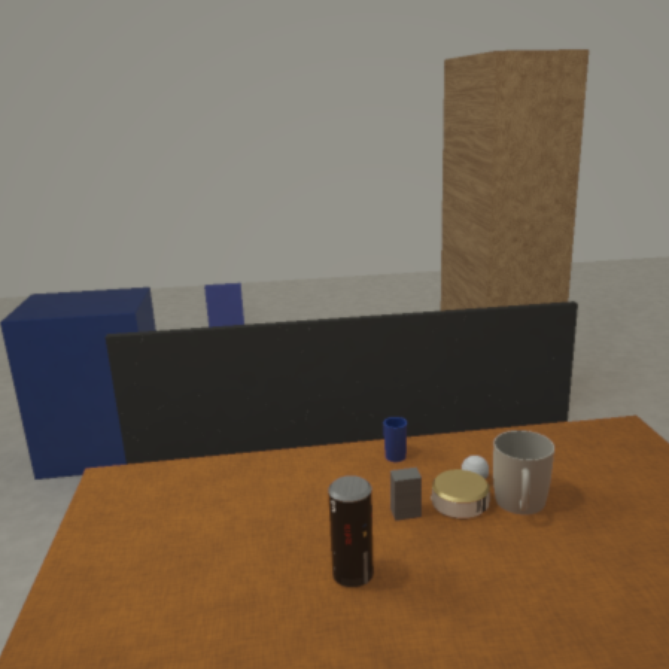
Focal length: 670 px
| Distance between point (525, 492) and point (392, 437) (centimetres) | 25.5 |
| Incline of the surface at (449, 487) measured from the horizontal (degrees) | 2 |
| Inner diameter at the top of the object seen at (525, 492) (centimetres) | 8.3 |
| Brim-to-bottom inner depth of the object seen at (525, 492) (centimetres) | 8.7 |
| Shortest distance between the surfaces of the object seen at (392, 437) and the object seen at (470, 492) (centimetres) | 10.4 |
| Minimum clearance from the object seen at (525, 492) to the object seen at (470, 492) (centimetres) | 0.8 |
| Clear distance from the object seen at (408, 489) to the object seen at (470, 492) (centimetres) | 2.3 |
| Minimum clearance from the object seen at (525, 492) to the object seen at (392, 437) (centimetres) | 16.4 |
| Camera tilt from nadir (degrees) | 70 |
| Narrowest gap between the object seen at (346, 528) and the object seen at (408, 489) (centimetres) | 10.0 |
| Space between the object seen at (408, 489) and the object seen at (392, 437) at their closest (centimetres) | 12.6 |
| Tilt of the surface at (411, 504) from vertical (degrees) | 0 |
